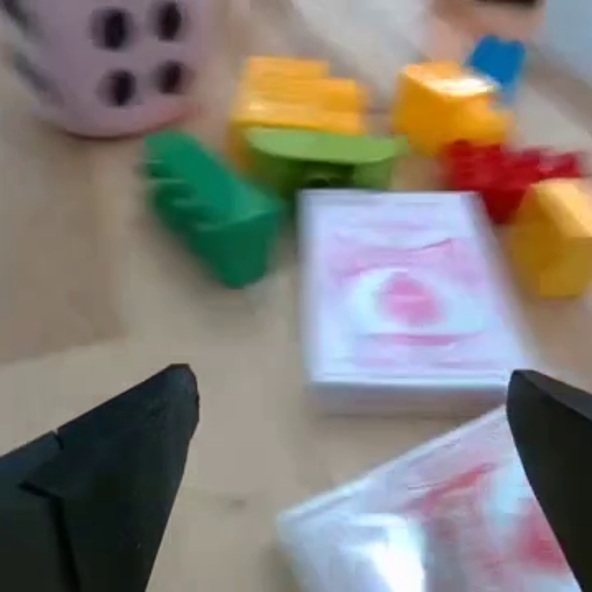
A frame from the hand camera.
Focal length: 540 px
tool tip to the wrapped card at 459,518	4.6cm
